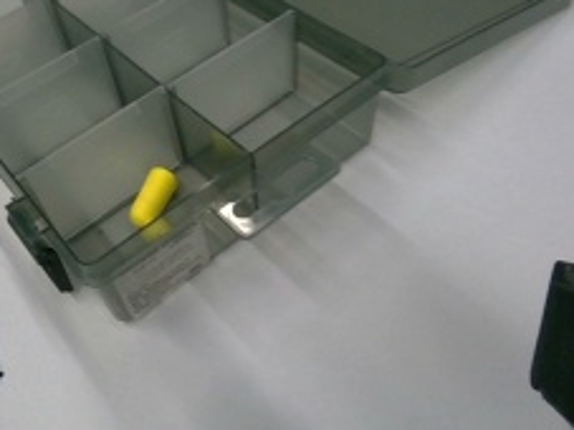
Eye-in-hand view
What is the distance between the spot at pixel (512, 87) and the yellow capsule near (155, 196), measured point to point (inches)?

6.3 in.

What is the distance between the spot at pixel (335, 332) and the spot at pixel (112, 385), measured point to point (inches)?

3.0 in.

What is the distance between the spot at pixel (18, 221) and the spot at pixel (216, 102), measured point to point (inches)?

3.6 in.

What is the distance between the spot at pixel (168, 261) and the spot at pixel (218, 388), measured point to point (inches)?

1.7 in.

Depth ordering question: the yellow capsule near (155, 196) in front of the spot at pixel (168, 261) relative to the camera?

No.

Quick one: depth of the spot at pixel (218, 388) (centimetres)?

17.3 cm.

